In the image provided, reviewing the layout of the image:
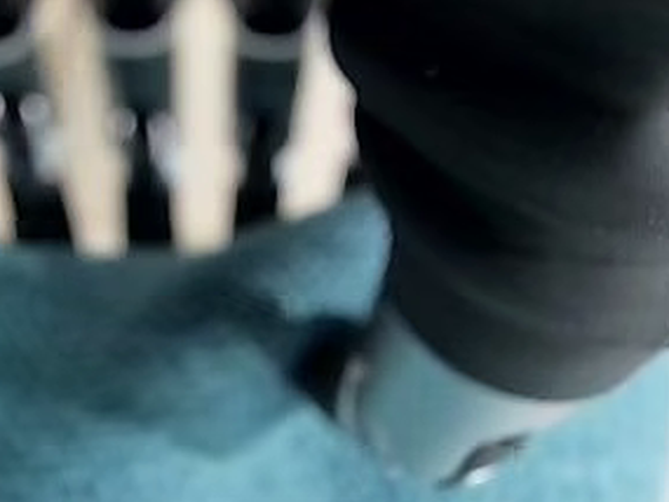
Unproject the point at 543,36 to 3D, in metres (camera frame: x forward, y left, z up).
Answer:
(0.062, -0.016, 0.017)

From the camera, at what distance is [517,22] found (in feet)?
0.207

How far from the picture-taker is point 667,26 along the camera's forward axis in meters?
0.056

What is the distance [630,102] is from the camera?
0.062m

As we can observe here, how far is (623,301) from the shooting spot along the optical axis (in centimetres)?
7.1

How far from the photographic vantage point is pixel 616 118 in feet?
0.205

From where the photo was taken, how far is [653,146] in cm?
6.3

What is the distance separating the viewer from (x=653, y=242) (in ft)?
0.221

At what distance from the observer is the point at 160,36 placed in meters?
0.136

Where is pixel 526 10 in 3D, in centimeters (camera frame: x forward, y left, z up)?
(6.1, -1.4, 1.8)

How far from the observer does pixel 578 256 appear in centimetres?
6.9
